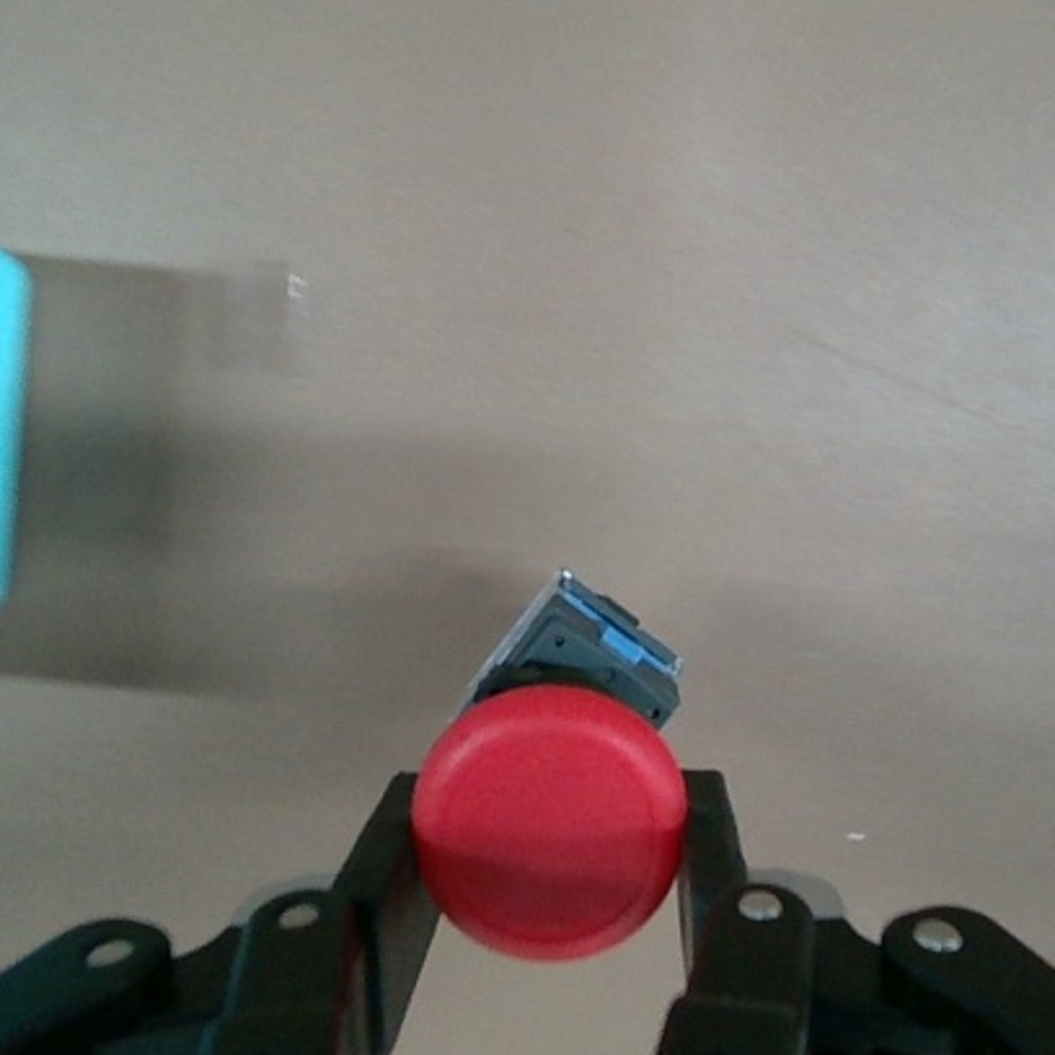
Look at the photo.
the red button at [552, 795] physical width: 0.036 meters
